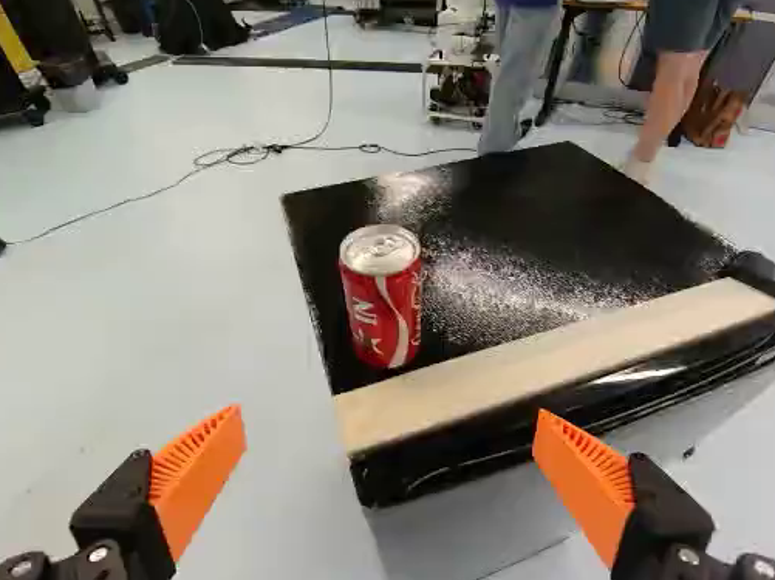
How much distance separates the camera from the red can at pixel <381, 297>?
26.6 cm
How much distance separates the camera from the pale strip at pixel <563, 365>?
30.8 cm
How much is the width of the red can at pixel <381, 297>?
5.5 cm
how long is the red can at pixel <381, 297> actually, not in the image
11.4 cm
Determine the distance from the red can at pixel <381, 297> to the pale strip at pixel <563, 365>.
16.4 cm
